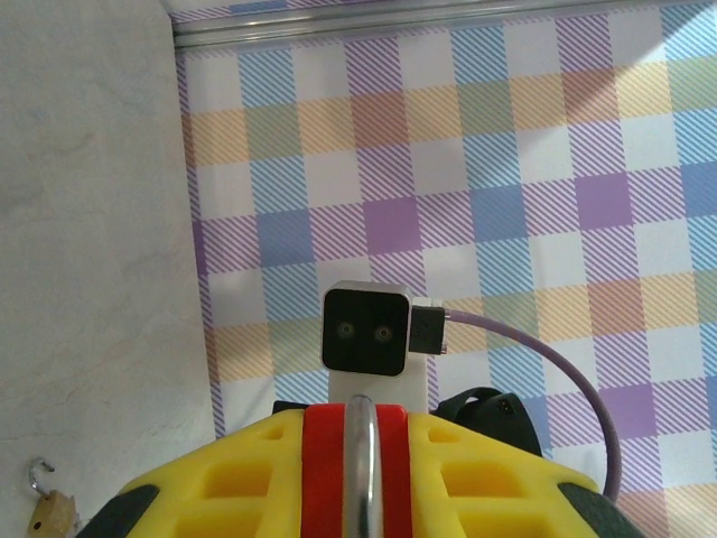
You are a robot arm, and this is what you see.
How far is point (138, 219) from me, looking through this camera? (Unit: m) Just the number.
0.458
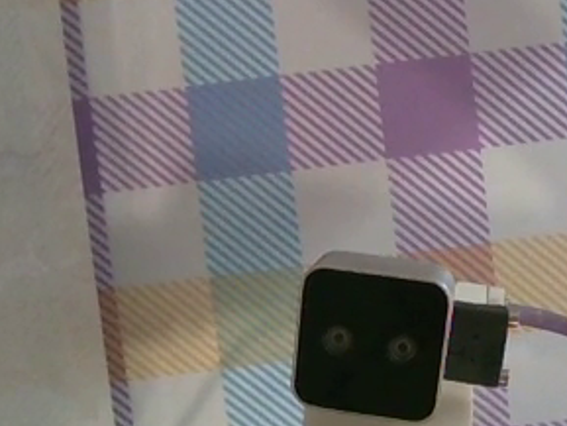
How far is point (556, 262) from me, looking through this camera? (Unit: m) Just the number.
0.695
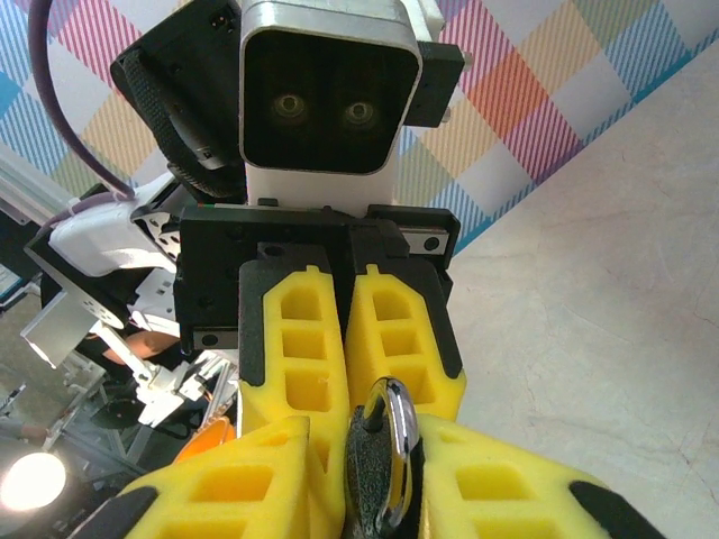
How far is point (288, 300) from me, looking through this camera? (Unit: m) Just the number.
0.119
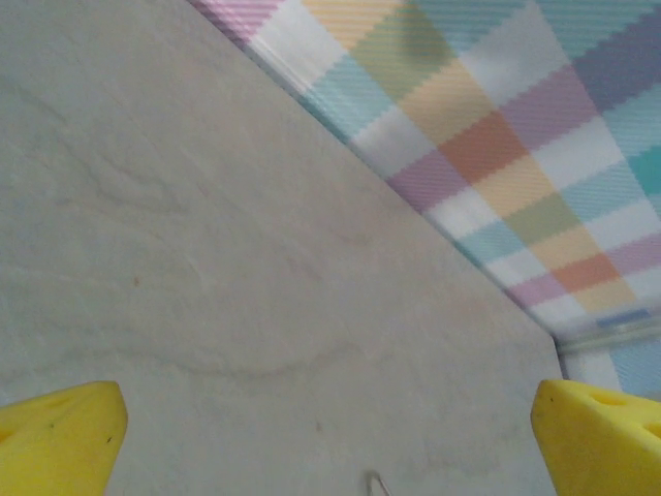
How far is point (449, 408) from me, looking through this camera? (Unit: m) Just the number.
0.466
